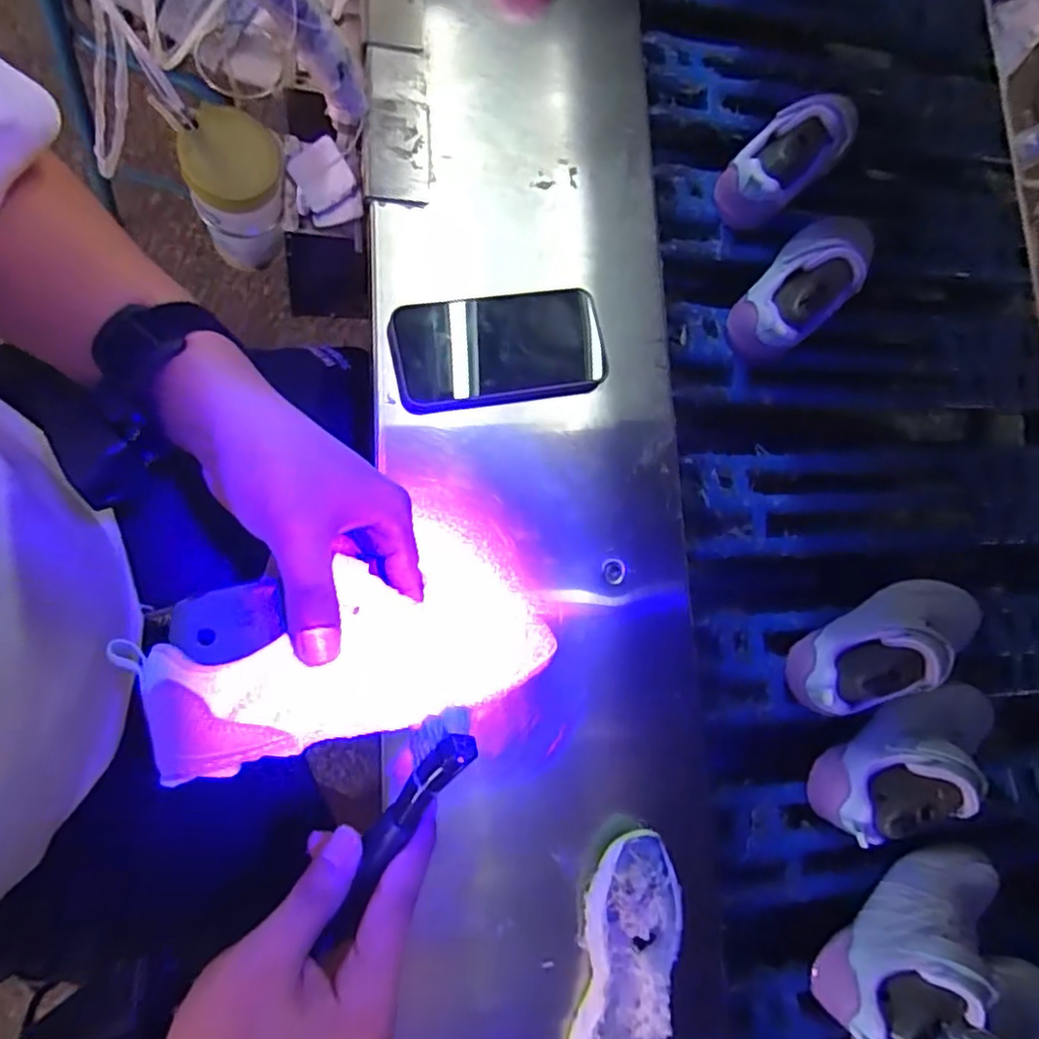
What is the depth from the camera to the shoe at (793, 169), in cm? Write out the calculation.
Edges: (720, 216), (854, 103)
Physical size parallel to the image plane ≈ 15.9 cm
Size in the image = √((854 - 720)² + (216 - 103)²) = 175 px
Focal length ≈ 640 px
Depth = focal length × physical size / size in the image = 640 × 15.9 / 175 = 58.1 cm
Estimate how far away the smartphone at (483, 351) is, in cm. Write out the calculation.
Edges: (392, 362), (601, 339)
Physical size parallel to the image plane ≈ 16.1 cm
Size in the image = √((601 - 392)² + (362 - 339)²) = 210 px
Depth = focal length × physical size / size in the image = 640 × 16.1 / 210 = 49.1 cm
